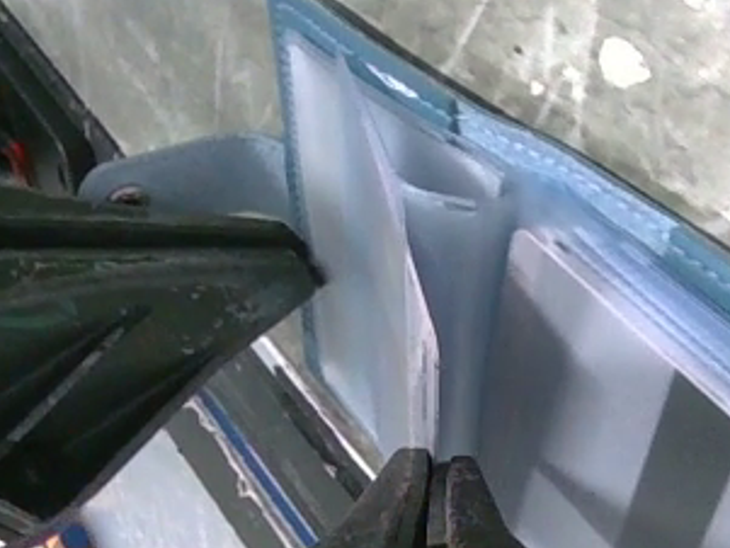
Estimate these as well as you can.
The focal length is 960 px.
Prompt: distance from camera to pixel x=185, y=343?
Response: 20.5 centimetres

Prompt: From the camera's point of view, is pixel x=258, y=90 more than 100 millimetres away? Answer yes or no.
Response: yes

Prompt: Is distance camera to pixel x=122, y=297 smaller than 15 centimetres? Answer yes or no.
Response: no

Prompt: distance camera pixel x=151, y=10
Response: 27.1 centimetres

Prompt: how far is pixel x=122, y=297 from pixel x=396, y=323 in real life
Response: 5.4 centimetres

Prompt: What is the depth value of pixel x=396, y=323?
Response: 18.7 centimetres

